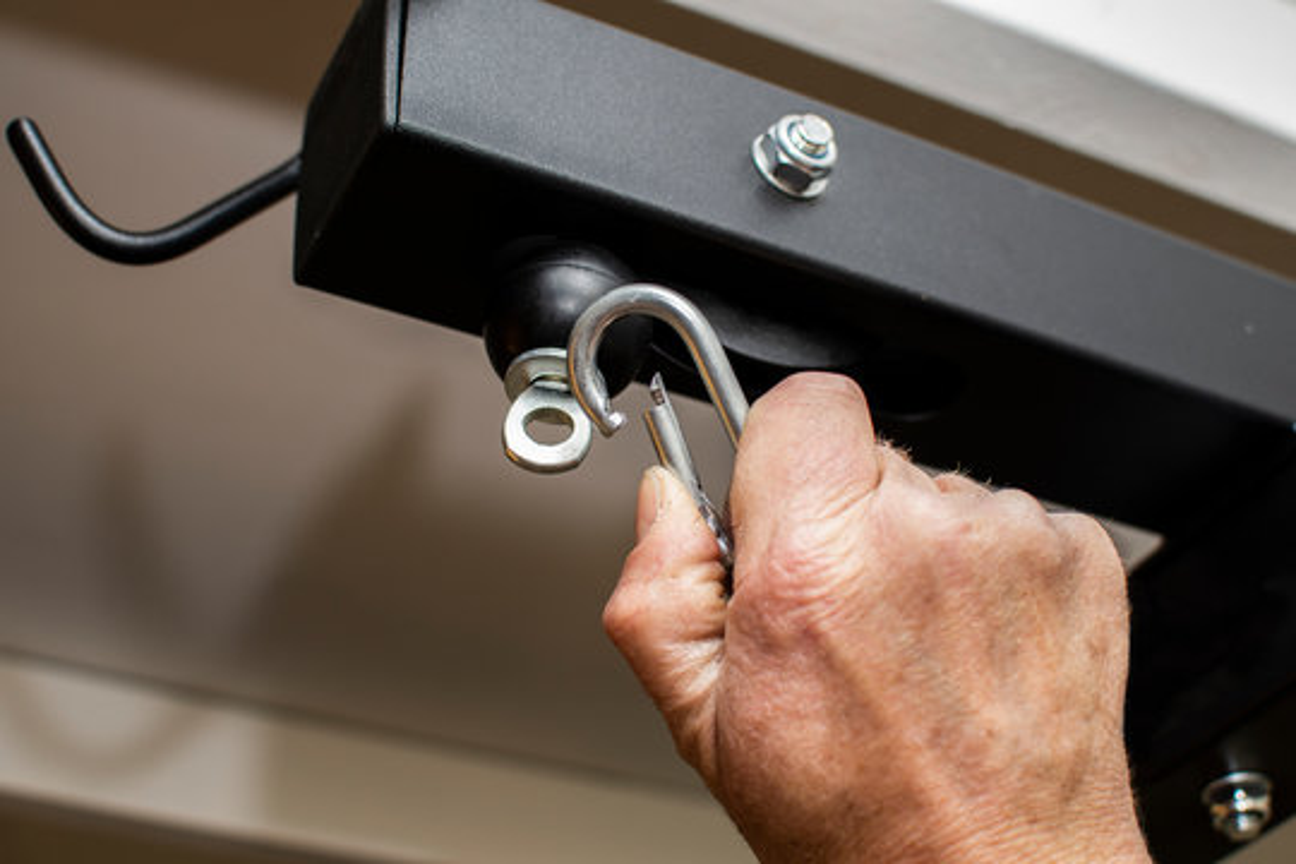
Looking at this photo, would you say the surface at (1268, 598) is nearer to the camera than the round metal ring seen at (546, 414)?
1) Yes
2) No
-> 2) No
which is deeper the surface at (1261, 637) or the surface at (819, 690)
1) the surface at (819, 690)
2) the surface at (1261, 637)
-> 2) the surface at (1261, 637)
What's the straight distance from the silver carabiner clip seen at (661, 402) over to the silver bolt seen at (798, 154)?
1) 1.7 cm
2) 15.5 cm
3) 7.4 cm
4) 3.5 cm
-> 3) 7.4 cm
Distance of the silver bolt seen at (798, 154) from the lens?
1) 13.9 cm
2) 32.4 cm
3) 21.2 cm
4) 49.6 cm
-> 4) 49.6 cm
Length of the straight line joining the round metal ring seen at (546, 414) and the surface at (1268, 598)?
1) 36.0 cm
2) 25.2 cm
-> 2) 25.2 cm
